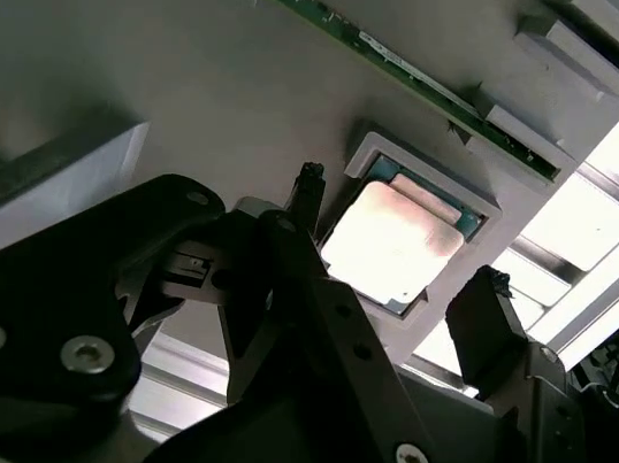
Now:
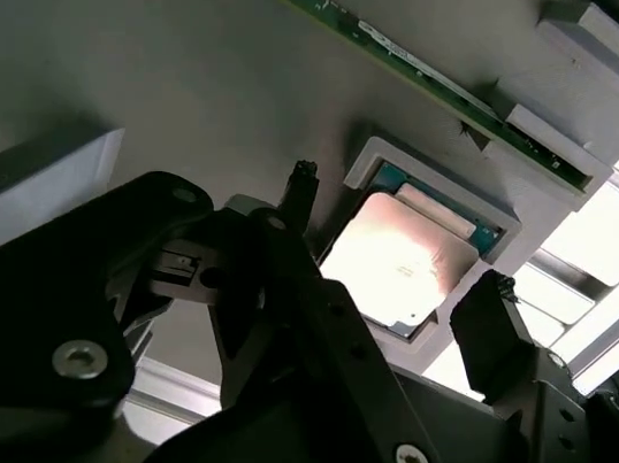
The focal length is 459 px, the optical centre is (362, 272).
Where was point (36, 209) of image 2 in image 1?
[77, 191]
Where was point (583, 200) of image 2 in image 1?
[553, 189]
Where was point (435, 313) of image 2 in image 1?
[425, 291]
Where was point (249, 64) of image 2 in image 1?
[262, 67]
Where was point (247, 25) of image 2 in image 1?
[262, 33]
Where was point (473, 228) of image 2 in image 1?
[459, 214]
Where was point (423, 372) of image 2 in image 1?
[415, 351]
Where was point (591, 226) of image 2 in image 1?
[567, 216]
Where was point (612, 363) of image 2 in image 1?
[588, 343]
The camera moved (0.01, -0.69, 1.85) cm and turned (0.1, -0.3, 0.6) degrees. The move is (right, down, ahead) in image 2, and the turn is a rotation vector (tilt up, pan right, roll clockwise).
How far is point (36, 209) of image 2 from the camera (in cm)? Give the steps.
In image 1: (77, 191)
Lens distortion: small
Without the rotation = (77, 191) rotated by (-0.1, 0.3, -0.6) degrees = (80, 195)
Shift in x = 80 - 36 = 44 px
Pixels from centre = 80 - 362 = -282 px
Depth = (focal length * move right - pixels from centre * move ahead) / shift = (459 * 0.01 - (-282) * 1.85) / 44 = (4.59 - (-521.7)) / 44 = 526.29 / 44 = 12.0 cm
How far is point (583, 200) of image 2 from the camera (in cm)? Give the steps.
In image 1: (553, 189)
Lens distortion: small
Without the rotation = (553, 189) rotated by (-0.1, 0.3, -0.6) degrees = (555, 188)
Shift in x = 555 - 583 = -28 px
Pixels from centre = 555 - 362 = 193 px
Depth = (focal length * move right - pixels from centre * move ahead) / shift = (459 * 0.01 - 193 * 1.85) / (-28) = (4.59 - 357.05) / (-28) = -352.46 / (-28) = 12.6 cm
